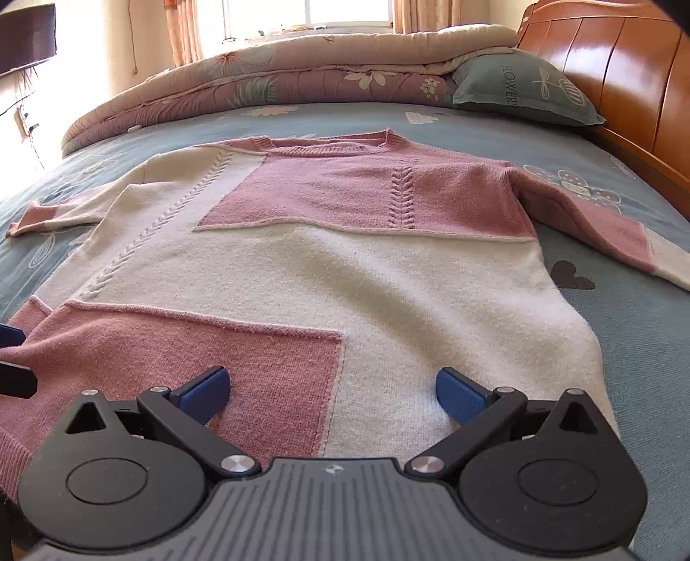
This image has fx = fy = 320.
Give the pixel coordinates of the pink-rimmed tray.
not in frame
For my depth test, please say which of pixel [267, 64] and pixel [217, 258] is the farther object.
pixel [267, 64]
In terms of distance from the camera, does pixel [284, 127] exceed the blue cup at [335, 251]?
not in the image
Point to a rolled pink quilt, then give the depth in mm.
[280, 86], 810 mm
Is a green pillow visible?
yes
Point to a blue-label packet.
blue-label packet not visible
